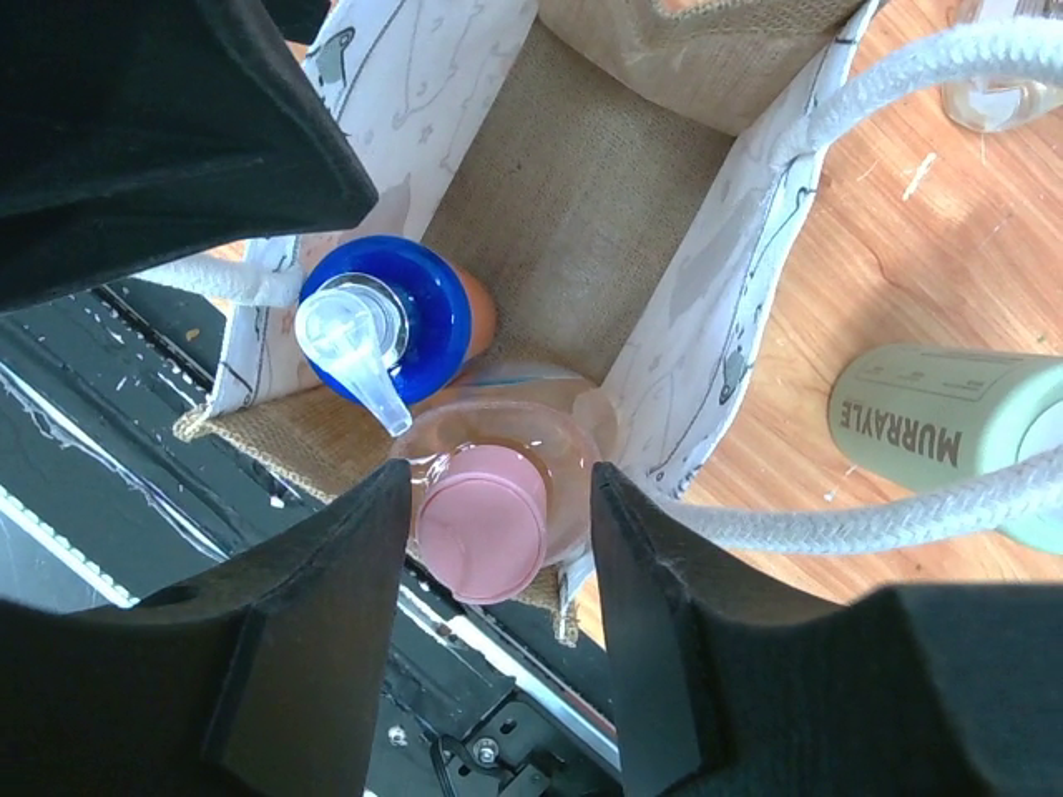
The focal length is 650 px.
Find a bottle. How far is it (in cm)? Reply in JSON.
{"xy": [392, 319], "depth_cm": 17.9}
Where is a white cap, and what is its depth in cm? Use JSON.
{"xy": [349, 331], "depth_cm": 16.1}
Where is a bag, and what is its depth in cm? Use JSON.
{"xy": [628, 233], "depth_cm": 32.7}
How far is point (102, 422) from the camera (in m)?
0.35
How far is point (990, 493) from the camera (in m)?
0.12
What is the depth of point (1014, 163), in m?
0.32
